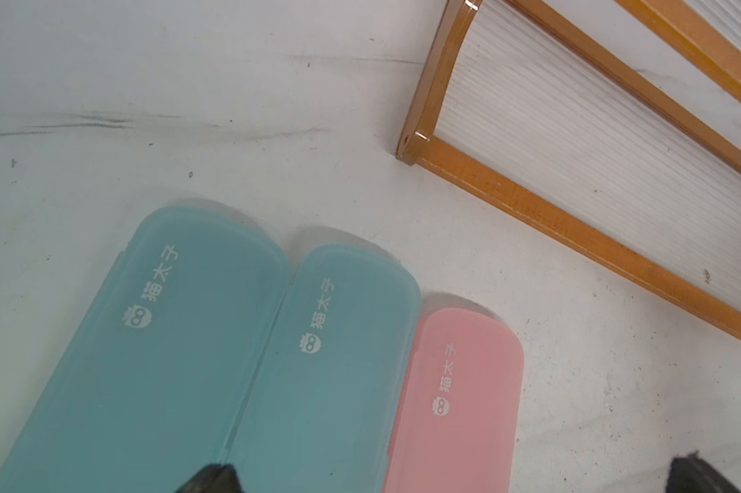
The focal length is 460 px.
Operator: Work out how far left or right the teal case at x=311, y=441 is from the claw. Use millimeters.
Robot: left 61
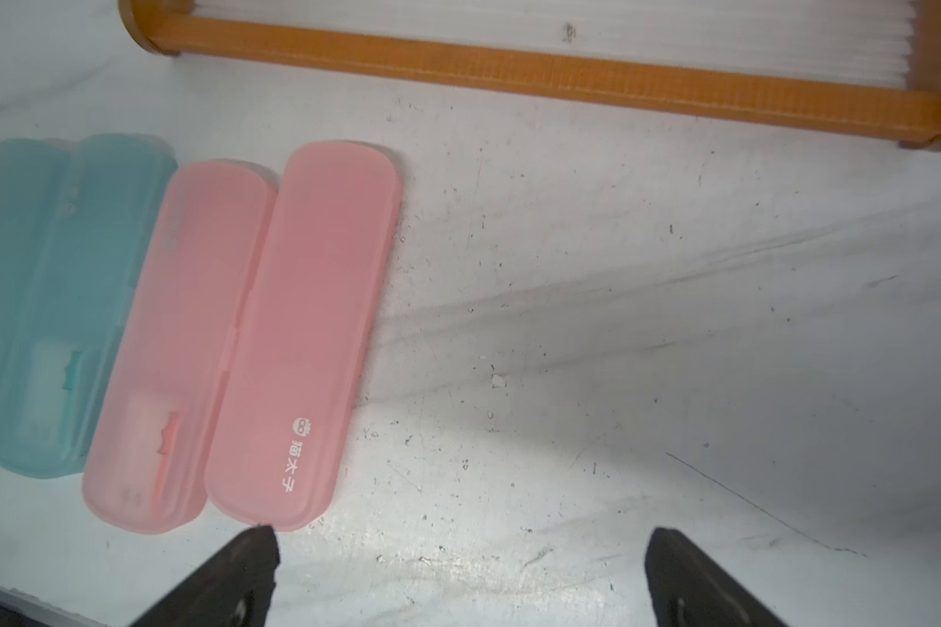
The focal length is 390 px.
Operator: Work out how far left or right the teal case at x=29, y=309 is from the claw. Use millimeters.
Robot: left 292
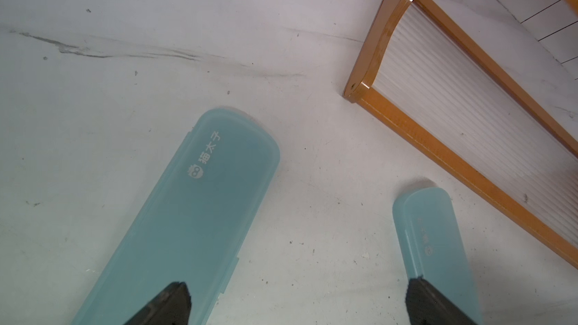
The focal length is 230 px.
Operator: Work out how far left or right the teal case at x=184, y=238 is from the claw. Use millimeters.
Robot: left 74
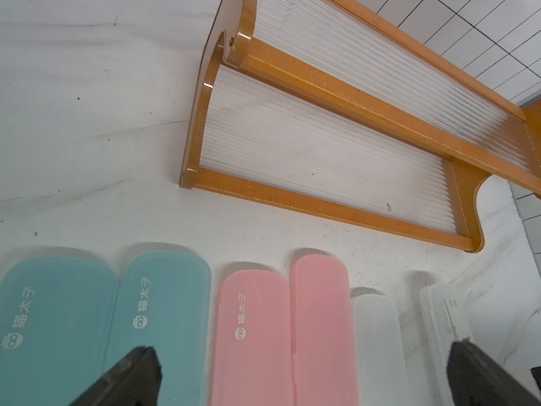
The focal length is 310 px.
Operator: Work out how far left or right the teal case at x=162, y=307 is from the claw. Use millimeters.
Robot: left 109
